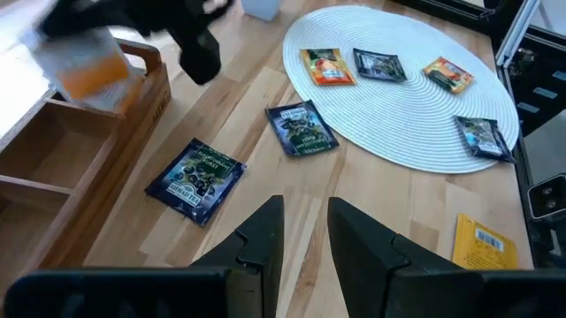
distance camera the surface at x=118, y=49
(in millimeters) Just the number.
244
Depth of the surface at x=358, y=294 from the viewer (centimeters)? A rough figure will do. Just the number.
8
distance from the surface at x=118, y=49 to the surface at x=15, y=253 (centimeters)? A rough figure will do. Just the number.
18
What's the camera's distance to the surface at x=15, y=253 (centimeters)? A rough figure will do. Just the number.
21
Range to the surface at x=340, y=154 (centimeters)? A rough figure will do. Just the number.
34
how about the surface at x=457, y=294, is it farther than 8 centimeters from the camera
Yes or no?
No.
